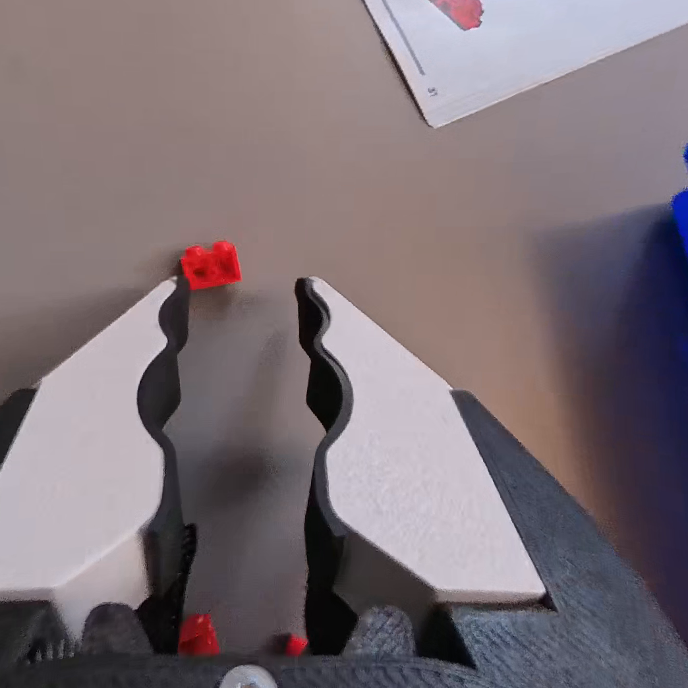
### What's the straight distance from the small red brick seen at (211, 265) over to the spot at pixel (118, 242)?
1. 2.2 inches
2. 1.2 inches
2. 1.2 inches

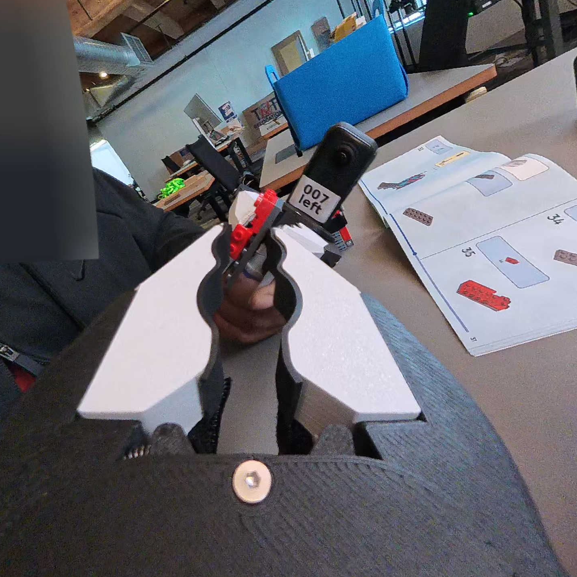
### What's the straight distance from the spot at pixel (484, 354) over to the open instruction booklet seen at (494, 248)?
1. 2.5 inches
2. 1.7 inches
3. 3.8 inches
3. 3.8 inches

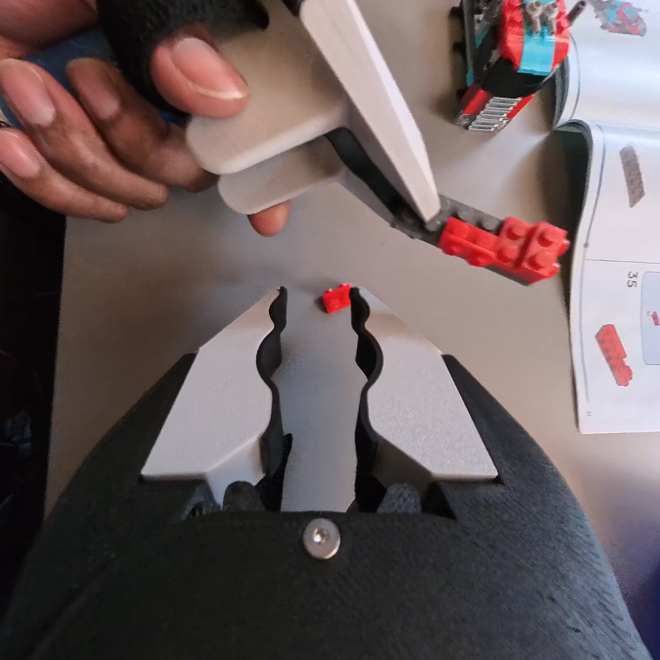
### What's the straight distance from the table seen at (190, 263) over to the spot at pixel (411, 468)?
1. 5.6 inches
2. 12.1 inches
1. 5.6 inches

